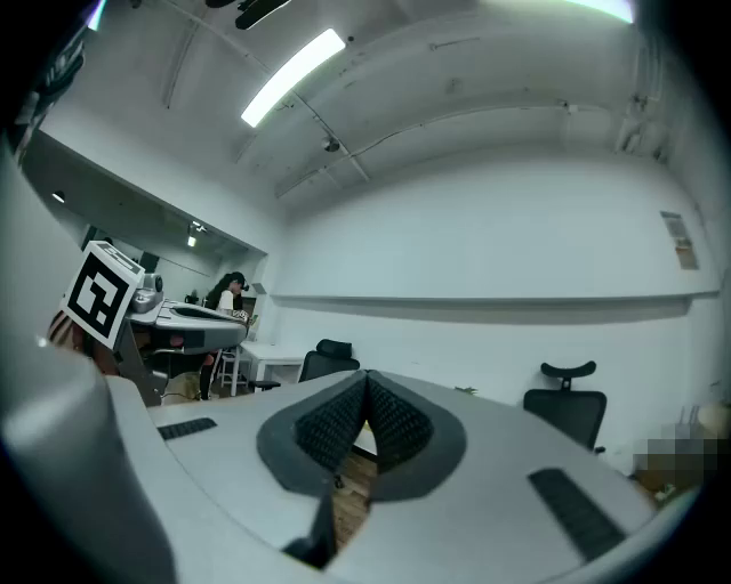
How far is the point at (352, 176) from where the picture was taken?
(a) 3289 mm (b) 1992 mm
(b) 1992 mm
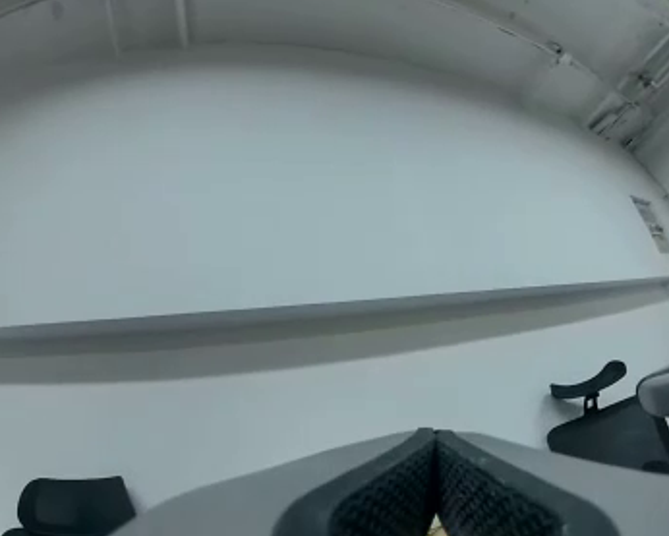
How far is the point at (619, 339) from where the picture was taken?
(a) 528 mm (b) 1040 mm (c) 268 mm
(b) 1040 mm
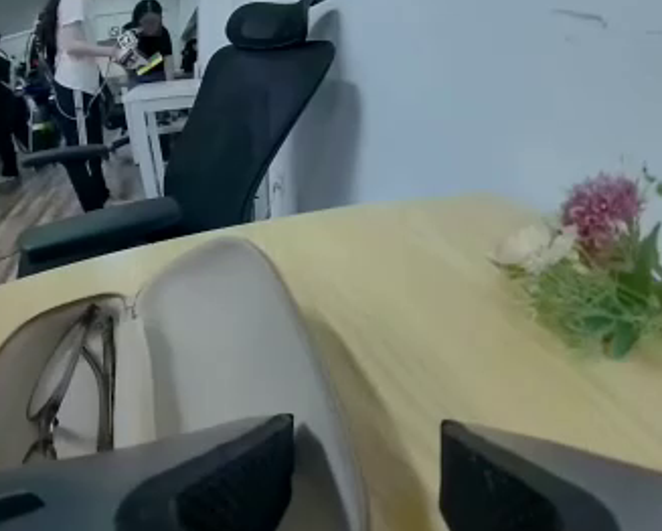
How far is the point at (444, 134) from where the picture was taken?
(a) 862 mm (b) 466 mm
(b) 466 mm
